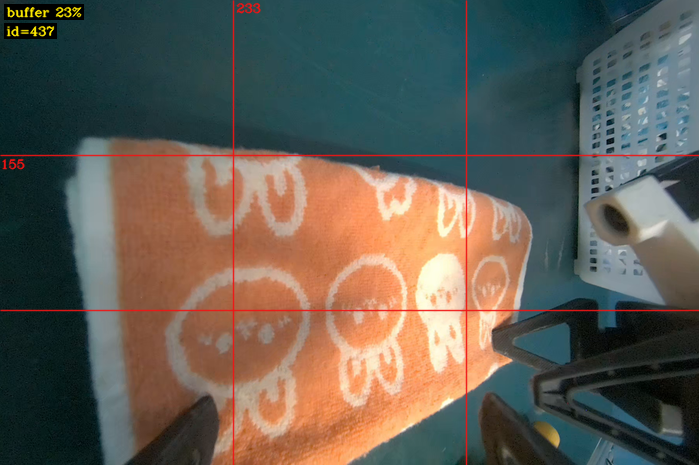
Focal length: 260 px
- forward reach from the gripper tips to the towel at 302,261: 31 mm
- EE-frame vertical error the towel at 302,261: up: 34 mm
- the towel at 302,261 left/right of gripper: left
